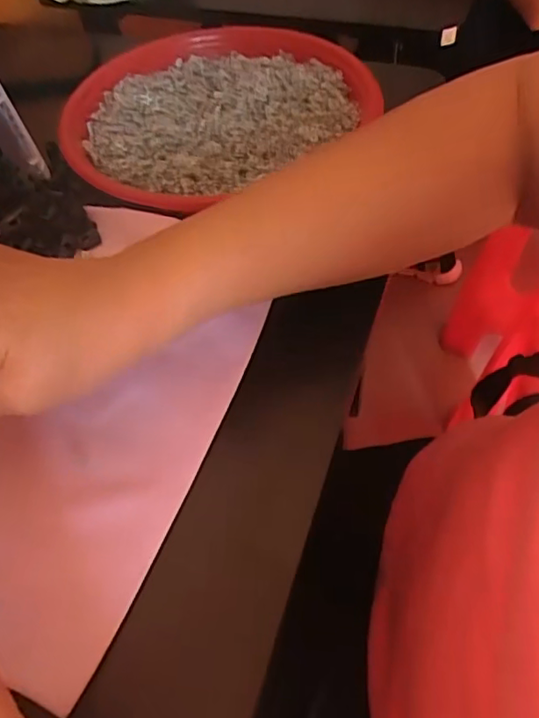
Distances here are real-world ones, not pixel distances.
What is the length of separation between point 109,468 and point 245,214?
0.14m

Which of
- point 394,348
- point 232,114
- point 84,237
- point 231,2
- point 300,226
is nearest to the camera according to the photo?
point 300,226

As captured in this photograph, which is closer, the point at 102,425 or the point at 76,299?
the point at 76,299

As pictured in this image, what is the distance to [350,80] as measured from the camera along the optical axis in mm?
453

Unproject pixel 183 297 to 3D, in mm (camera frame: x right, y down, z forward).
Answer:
(-39, -29, 267)

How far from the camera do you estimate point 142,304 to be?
25.6 cm

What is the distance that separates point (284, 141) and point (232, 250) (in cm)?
18.8

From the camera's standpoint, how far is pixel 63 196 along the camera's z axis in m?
0.40

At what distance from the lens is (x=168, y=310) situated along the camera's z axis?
0.870 feet

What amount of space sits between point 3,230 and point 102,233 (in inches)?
2.43

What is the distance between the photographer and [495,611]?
0.23 m

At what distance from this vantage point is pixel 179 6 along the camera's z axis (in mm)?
596

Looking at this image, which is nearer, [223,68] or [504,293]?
[223,68]

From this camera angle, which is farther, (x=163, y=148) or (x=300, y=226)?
(x=163, y=148)

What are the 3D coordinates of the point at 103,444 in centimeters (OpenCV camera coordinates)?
(-8.4, 4.3, 29.8)

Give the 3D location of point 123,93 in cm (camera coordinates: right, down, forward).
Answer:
(-11.7, -21.3, 45.6)

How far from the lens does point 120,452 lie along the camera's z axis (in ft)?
0.97

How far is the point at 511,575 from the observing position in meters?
0.22

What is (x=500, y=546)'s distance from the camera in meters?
0.24

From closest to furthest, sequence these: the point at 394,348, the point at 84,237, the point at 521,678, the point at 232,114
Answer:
the point at 521,678 < the point at 84,237 < the point at 232,114 < the point at 394,348

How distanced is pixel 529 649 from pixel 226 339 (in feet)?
0.67

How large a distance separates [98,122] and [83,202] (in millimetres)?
93

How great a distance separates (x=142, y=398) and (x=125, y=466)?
0.130ft
